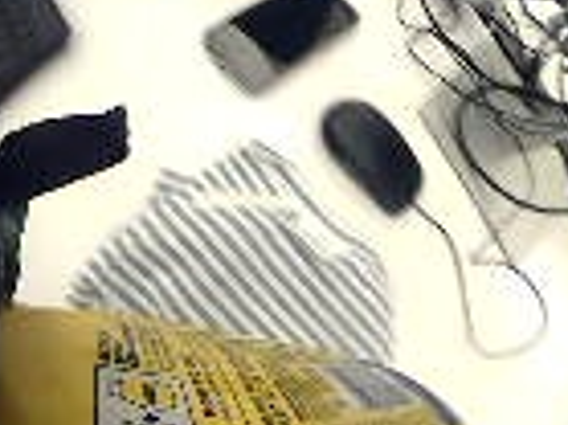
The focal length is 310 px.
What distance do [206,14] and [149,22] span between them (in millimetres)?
50

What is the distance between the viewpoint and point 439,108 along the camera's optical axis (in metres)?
0.294

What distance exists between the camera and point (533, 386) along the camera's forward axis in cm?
28.5

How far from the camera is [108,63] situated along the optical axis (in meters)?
0.225

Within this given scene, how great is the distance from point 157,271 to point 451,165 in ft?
0.953

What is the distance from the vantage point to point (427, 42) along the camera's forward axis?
1.012ft

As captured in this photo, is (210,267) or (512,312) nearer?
(210,267)

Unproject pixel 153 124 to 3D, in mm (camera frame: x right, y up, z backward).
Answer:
(-100, 65, -226)

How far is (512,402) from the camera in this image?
10.79 inches

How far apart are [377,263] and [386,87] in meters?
0.176

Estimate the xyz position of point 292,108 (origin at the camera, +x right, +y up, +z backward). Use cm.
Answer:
(0.5, 8.8, -25.7)

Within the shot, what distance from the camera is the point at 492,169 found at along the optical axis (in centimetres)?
30.2

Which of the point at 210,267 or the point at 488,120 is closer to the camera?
the point at 210,267

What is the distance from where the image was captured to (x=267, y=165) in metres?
0.242

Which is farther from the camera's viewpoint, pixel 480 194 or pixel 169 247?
pixel 480 194

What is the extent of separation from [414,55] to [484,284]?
0.272m

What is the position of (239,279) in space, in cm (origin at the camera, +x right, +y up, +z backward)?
(-3.2, -4.6, -21.2)

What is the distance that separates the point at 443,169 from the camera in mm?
291

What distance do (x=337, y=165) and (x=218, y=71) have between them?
0.413ft

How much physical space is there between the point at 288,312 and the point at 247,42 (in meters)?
0.219

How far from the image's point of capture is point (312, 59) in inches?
10.56
